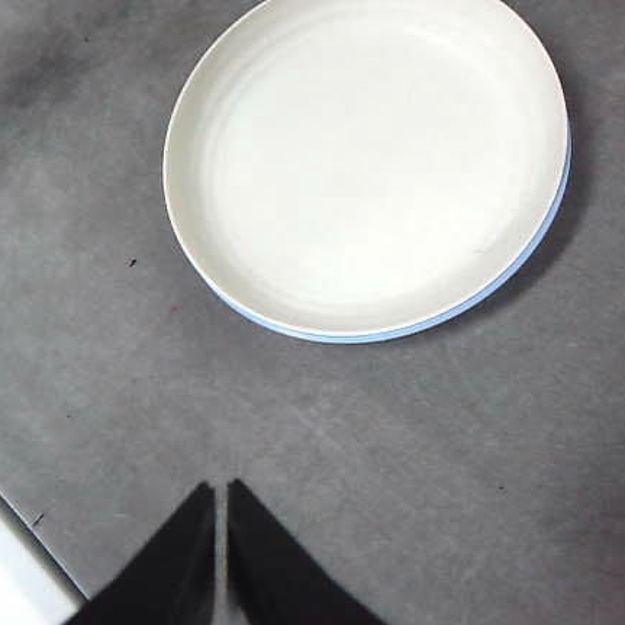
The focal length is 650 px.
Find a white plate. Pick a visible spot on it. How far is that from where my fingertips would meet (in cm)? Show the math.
Where the fingertips would meet: pixel (222, 502), depth ≈ 12.3 cm
White plate: pixel (369, 151), depth ≈ 35.7 cm
Ahead = object depth - fingertip depth = 35.7 - 12.3 = 23.4 cm
Right of the fingertips ≈ 8.2 cm
Down from the fingertips ≈ -13.6 cm
Distance = √(ahead² + right² + down²) = √(23.4² + 8.2² + (-13.6)²) = 28.3 cm
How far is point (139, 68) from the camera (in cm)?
43.5
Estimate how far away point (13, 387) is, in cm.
39.5
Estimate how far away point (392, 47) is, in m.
0.37
